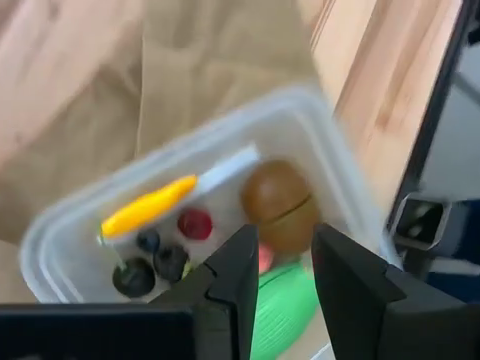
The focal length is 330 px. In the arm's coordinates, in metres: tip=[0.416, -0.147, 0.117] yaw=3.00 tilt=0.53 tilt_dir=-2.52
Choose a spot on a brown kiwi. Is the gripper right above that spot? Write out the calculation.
Brown kiwi: pixel (277, 196)
Where the gripper would land: (205, 212)
Error right in the image ≈ 0.037 m
Error up in the image ≈ 0.011 m
Image right, in the arm's axes = (cos(yaw), sin(yaw)) = (cos(3.00), sin(3.00)) = (-0.990, 0.141)
Image up, in the arm's axes = (-sin(yaw), cos(yaw)) = (-0.141, -0.990)
Move = error right * image right + error up * image up = 0.037 * (-0.990, 0.141) + 0.011 * (-0.141, -0.990) = (-0.038, -0.006) m
New position = tip + move = (0.416, -0.147) + (-0.038, -0.006) = (0.378, -0.153) m
Length of the move = sqrt((-0.038)^2 + (-0.006)^2) = 0.038 m
Lined up (within 0.02 m)? 0.038 >= 0.02, so no
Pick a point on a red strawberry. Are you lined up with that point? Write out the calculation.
Red strawberry: pixel (195, 223)
Where the gripper would land: (205, 212)
Error right in the image ≈ -0.007 m
Error up in the image ≈ -0.008 m
Image right, in the arm's axes = (cos(yaw), sin(yaw)) = (cos(3.00), sin(3.00)) = (-0.990, 0.141)
Image up, in the arm's axes = (-sin(yaw), cos(yaw)) = (-0.141, -0.990)
Move = error right * image right + error up * image up = -0.007 * (-0.990, 0.141) + (-0.008) * (-0.141, -0.990) = (0.008, 0.007) m
New position = tip + move = (0.416, -0.147) + (0.008, 0.007) = (0.424, -0.140) m
Length of the move = sqrt(0.008^2 + 0.007^2) = 0.011 m
Lined up (within 0.02 m)? 0.011 < 0.02, so yes
